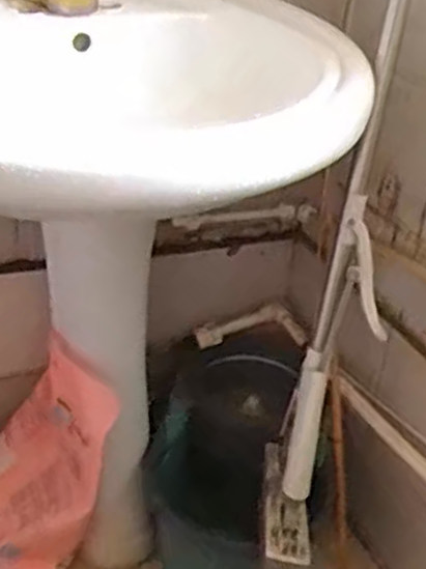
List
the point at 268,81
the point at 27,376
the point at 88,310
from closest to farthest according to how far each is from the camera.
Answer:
the point at 268,81
the point at 88,310
the point at 27,376

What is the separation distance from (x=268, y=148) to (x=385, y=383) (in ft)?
1.850

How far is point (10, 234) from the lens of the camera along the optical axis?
1.087 metres

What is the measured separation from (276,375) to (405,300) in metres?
0.312

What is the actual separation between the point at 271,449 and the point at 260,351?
205 mm

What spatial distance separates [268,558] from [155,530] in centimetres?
31.1

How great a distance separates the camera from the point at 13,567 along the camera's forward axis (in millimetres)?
1079

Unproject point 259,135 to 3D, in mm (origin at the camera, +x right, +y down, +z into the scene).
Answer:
(40, -131, 671)

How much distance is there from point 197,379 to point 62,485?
12.98 inches

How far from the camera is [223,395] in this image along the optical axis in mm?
1321

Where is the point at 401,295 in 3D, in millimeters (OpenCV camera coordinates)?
(262, 15, 1087)

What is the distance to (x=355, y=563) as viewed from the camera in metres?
1.130

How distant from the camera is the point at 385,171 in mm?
1069

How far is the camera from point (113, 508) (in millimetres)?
1148

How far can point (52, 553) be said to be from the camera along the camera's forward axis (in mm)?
1074

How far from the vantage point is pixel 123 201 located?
2.064 feet

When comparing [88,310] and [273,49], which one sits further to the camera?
[88,310]

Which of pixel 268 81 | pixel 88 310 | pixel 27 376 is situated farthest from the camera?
pixel 27 376

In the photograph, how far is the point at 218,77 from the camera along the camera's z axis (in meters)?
0.897

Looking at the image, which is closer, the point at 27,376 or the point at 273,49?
the point at 273,49

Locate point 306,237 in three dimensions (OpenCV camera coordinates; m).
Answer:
(0.159, -0.081, 1.329)

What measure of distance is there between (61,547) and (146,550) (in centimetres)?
15.8
